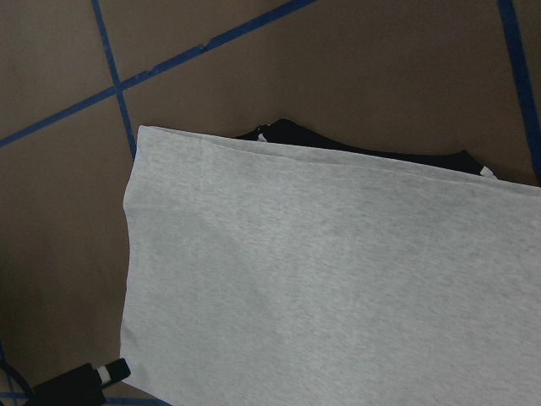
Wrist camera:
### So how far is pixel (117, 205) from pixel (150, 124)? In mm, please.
About 114 millimetres

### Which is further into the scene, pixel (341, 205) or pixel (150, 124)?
Pixel (150, 124)

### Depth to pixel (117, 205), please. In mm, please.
About 485 millimetres

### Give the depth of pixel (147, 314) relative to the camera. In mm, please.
About 481 millimetres

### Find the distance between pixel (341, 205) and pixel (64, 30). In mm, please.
About 407 millimetres

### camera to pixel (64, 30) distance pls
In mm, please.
About 484 millimetres

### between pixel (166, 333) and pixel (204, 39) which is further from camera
Pixel (166, 333)

